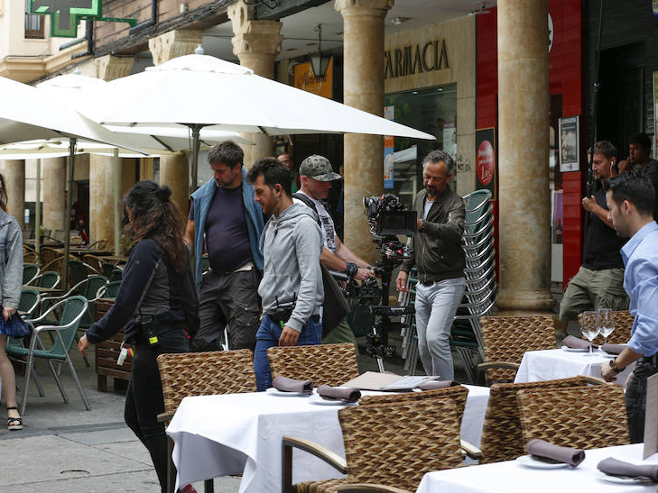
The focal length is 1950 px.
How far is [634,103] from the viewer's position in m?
26.0

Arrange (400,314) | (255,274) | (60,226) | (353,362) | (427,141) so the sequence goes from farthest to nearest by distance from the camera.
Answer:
(60,226)
(427,141)
(400,314)
(255,274)
(353,362)

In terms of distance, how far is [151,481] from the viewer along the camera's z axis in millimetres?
11670

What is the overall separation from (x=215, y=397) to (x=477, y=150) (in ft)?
72.9

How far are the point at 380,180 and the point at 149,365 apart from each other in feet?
44.1

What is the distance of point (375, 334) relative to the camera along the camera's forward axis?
1578cm

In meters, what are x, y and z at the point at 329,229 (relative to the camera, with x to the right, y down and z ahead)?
(0.01, -0.12, 13.30)

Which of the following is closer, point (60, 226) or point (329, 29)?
point (329, 29)

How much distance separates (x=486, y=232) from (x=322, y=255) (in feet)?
18.2

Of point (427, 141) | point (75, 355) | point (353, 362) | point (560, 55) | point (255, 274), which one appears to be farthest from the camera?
point (427, 141)

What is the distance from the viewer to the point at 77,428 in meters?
14.7

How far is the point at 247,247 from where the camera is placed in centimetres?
1289

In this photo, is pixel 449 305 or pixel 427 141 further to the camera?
pixel 427 141

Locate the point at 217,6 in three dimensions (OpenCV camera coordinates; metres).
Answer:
(-1.80, -3.86, 31.37)

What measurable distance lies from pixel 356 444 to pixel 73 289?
13.3 metres

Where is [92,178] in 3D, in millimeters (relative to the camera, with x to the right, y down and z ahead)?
(-5309, -1520, 43895)

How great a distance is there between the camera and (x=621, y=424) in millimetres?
8176

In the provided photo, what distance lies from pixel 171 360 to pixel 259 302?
10.9 feet

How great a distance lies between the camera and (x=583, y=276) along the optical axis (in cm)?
1554

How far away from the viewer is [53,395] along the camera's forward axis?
57.4 feet

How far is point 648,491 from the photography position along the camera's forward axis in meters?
6.13

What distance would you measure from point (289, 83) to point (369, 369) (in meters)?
22.8

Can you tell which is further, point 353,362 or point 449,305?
point 449,305
